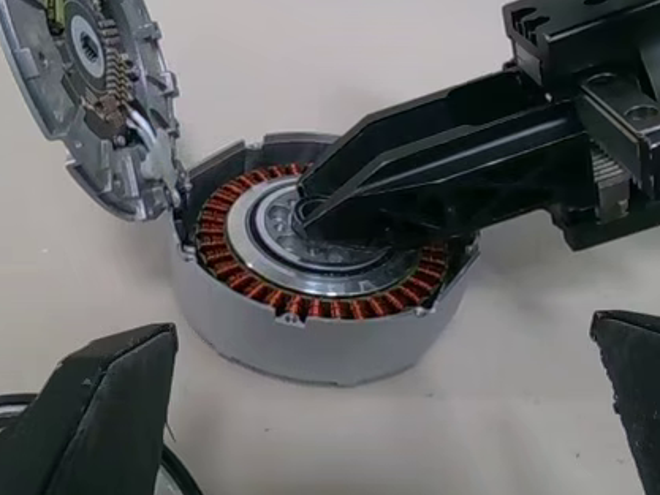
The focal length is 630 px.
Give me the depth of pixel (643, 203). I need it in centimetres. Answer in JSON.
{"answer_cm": 15.1}
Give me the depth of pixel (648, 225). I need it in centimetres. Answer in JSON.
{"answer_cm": 15.7}
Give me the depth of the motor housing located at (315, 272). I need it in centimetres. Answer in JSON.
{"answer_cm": 15.9}
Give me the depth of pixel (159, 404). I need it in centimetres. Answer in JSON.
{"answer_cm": 9.4}
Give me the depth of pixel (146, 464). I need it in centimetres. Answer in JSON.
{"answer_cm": 8.6}
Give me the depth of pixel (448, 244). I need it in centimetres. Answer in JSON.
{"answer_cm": 17.0}
